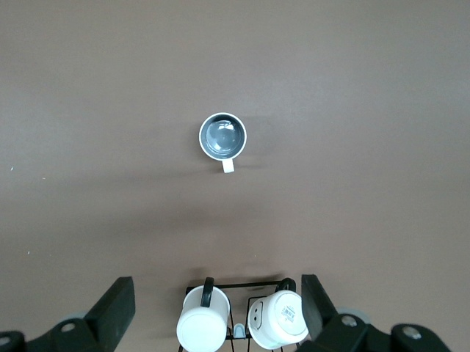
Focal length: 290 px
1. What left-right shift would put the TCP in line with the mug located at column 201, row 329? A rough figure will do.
Roughly 5 cm to the left for the mug located at column 201, row 329.
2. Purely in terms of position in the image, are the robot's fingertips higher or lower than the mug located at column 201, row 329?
The robot's fingertips are higher in the image.
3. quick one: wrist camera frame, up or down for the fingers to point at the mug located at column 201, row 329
I'd say down.
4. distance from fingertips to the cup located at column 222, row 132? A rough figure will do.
I'd put it at 42 cm.
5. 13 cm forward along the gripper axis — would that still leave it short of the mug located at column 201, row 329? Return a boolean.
True
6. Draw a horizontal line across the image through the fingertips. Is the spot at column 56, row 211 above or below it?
The spot at column 56, row 211 appears above the fingertips in the image.
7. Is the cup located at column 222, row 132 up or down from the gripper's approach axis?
For pointing at the cup located at column 222, row 132, the required vertical shift in the tool frame is up.
